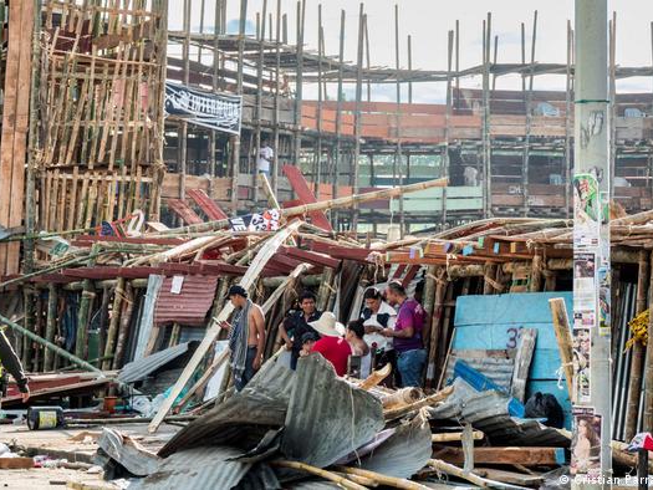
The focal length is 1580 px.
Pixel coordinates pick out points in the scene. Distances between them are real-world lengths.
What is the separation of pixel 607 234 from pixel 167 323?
15.4 m

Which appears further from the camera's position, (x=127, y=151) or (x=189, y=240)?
(x=127, y=151)

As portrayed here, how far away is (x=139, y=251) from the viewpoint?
2644 cm

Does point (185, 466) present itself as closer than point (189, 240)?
Yes

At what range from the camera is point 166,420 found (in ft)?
63.8

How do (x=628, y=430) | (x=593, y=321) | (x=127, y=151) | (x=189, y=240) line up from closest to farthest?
(x=593, y=321)
(x=628, y=430)
(x=189, y=240)
(x=127, y=151)

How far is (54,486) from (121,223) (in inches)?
721

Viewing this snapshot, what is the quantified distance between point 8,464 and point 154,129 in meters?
19.2

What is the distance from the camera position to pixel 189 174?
56.3 meters

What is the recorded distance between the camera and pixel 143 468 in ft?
43.2

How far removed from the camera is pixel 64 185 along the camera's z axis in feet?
107

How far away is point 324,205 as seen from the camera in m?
27.0

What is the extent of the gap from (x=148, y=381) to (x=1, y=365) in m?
10.2

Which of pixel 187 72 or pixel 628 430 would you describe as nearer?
pixel 628 430

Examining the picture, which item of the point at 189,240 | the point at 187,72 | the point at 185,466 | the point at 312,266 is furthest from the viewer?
the point at 187,72

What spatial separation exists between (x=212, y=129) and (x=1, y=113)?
20.3m

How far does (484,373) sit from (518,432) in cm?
397

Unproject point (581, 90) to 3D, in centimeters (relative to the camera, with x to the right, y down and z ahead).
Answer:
(153, -93, 954)

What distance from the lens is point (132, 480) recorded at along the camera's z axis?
516 inches

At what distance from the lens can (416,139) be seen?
61.1m

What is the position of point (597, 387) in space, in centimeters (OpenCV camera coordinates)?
(159, 83, 933)

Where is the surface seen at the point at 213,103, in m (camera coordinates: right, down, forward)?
(-3.67, -4.58, 51.30)

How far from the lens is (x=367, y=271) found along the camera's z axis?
20662 mm
